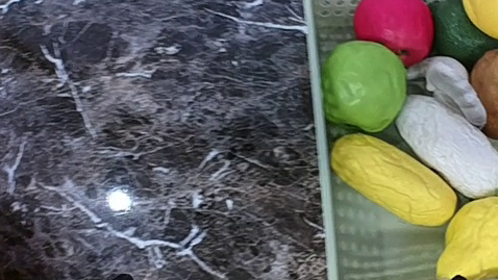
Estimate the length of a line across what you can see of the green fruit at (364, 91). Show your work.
True size ≈ 7.2 cm
Edge pixels: (364, 42), (364, 130)
Apparent size = 130 − 42 = 88 px
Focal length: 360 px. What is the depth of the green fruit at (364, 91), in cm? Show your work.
Depth = focal length × true size ÷ apparent size = 360 × 7.2 ÷ 88 = 29.5 cm
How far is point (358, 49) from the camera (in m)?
0.278
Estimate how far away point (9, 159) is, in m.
0.329
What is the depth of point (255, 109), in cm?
34.4
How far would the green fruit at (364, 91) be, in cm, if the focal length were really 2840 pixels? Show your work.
Depth = focal length × true size ÷ apparent size = 2840 × 7.2 ÷ 88 = 232.4 cm
